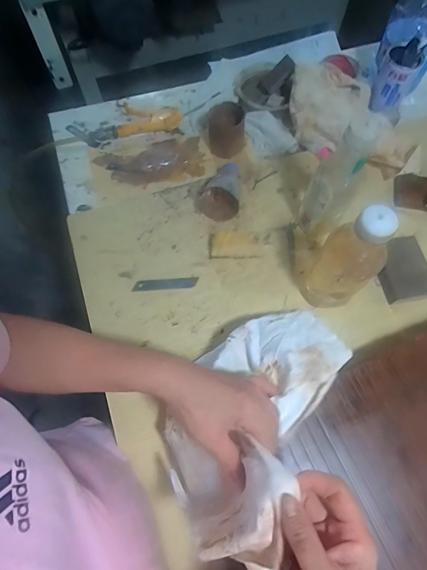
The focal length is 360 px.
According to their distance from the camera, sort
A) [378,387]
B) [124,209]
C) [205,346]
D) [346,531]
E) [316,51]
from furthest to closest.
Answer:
[316,51] > [124,209] > [205,346] > [378,387] > [346,531]

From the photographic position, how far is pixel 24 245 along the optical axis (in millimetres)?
1596

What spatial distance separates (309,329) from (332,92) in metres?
0.434

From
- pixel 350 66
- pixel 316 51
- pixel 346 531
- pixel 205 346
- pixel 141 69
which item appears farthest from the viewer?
pixel 141 69

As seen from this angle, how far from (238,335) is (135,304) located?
0.576ft

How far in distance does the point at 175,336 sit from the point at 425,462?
0.346 metres

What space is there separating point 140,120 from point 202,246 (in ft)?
1.023

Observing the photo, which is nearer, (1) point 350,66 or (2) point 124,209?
(2) point 124,209

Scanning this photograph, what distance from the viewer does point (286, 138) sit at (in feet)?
2.222

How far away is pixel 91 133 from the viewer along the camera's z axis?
0.684 m

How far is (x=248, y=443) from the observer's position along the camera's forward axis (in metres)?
0.334

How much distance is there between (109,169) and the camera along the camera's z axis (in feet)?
2.146

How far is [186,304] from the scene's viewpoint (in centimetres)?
54.6

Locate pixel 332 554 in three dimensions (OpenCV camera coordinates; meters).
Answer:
(0.087, 0.197, 0.260)

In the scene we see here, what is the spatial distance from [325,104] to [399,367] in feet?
1.486

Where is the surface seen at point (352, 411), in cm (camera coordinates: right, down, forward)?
(16.9, 15.3, 43.4)

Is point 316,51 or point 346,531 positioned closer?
point 346,531

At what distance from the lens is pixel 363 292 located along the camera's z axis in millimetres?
553

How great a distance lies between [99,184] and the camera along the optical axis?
652mm

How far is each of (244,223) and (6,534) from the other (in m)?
0.497

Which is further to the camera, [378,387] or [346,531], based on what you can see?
[378,387]

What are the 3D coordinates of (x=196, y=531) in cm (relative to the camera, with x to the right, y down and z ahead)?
(-1.6, 22.6, 32.8)

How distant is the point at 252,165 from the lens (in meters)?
0.650
